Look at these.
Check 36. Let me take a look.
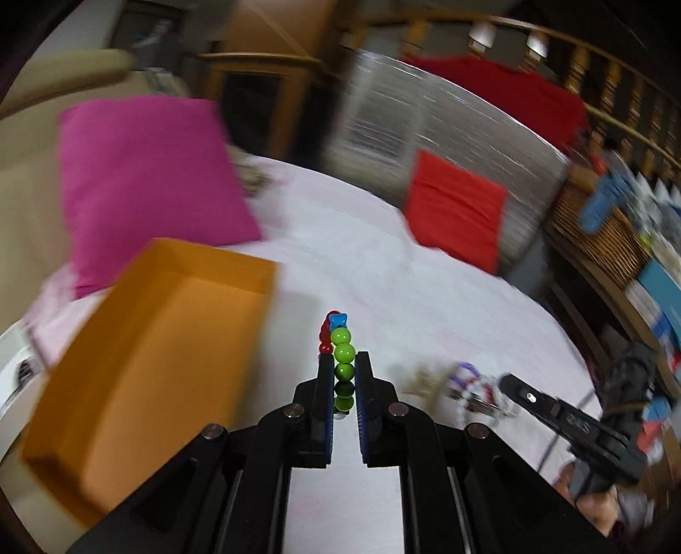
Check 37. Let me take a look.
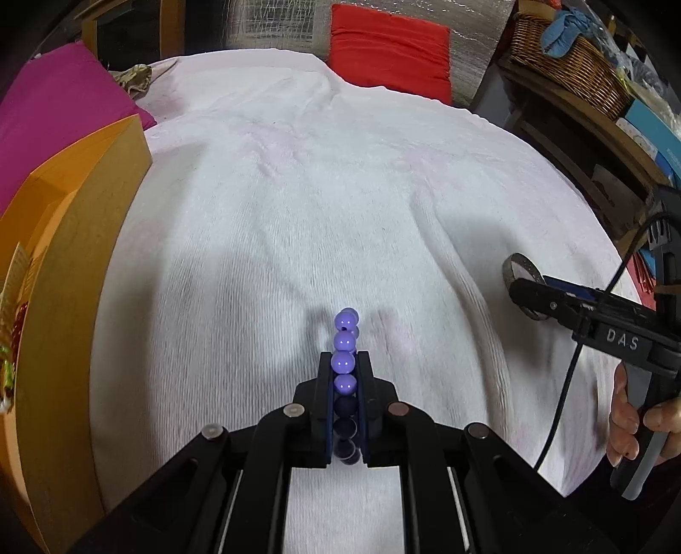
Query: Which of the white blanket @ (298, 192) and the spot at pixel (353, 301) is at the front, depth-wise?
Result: the spot at pixel (353, 301)
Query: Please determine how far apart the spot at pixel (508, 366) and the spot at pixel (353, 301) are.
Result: about 11.4 centimeters
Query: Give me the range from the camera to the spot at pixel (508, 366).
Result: about 14.4 centimeters
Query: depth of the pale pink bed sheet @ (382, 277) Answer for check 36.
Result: about 51.0 centimeters
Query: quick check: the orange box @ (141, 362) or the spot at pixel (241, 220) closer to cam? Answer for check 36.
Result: the orange box @ (141, 362)
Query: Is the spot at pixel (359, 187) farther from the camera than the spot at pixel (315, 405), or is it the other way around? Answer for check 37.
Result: the spot at pixel (359, 187)
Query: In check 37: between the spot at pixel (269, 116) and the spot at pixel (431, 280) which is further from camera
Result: the spot at pixel (269, 116)
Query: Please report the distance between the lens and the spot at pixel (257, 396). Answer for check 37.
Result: about 11.6 centimeters
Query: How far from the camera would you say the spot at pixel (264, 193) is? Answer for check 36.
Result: about 58.1 centimeters
